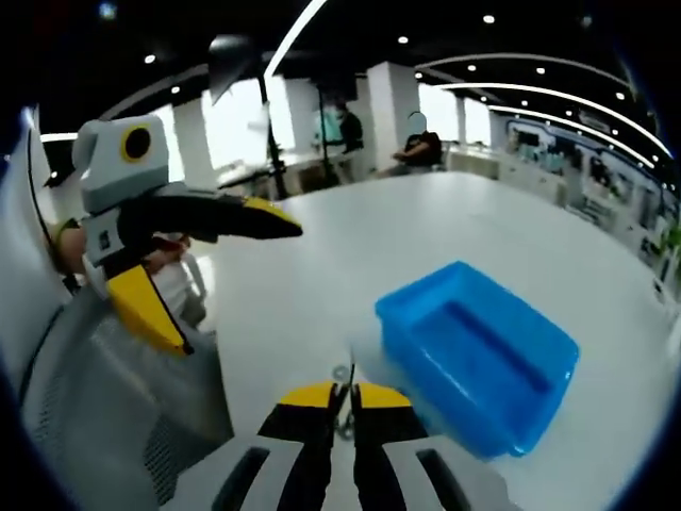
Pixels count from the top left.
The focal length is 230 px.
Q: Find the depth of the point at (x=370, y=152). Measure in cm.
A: 400.6 cm
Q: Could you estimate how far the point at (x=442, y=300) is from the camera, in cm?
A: 23.6 cm
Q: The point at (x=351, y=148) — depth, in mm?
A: 2076 mm
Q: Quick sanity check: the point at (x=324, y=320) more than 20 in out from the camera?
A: no
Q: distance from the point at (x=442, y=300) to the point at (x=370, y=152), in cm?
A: 450.8 cm
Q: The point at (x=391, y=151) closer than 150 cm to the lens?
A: no
